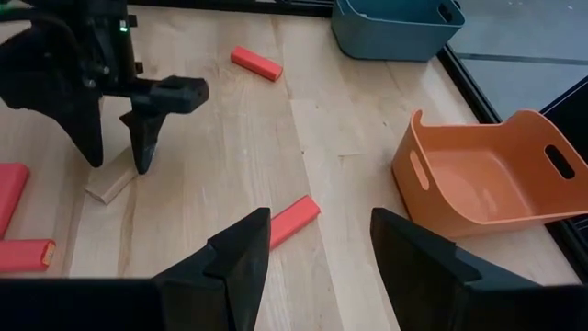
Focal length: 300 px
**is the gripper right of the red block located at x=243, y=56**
Yes.

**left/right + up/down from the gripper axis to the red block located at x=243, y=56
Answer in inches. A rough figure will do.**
To line the gripper up with the red block located at x=243, y=56 in its own frame, it should move 3 inches to the left and 2 inches up.

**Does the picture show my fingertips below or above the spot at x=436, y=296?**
The fingertips appear above the spot at x=436, y=296 in the picture.

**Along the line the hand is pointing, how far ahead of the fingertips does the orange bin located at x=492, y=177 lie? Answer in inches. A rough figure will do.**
I'd say 11 inches.

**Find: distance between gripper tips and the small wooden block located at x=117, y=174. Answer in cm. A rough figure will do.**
It measures 28 centimeters.

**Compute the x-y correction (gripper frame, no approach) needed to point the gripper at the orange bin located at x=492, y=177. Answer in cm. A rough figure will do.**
Shift 26 centimeters to the right and 10 centimeters down.

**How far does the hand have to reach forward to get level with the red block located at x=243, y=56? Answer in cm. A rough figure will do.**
I'd say 36 centimeters.

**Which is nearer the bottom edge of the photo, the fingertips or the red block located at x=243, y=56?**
The fingertips are nearer the bottom of the photo than the red block located at x=243, y=56.

